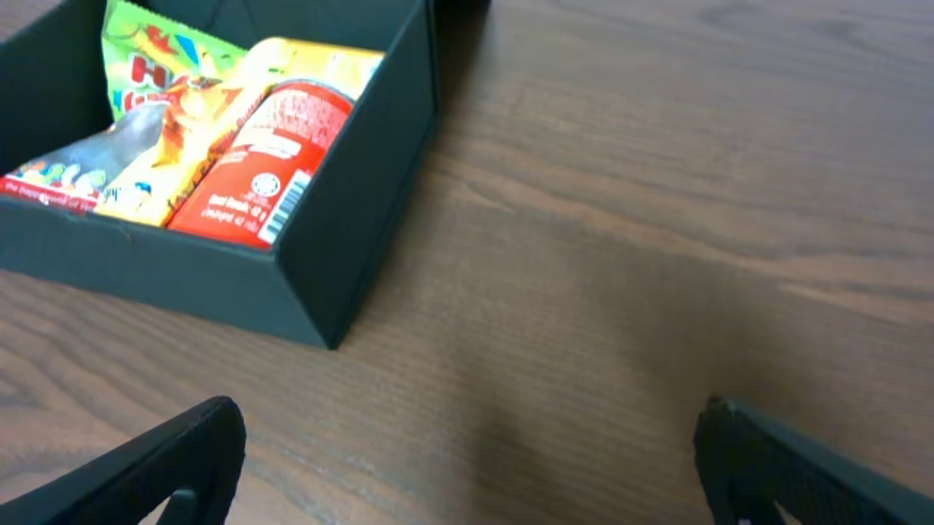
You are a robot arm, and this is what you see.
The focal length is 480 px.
Horizontal direction the box @ (283, 292) must be moved in the image to align with the gripper: right.
In this shot, the vertical image direction of the box @ (283, 292) with respect to the red can @ (241, 203) is down.
To reach the horizontal middle of the picture, the red can @ (241, 203) must slide right.
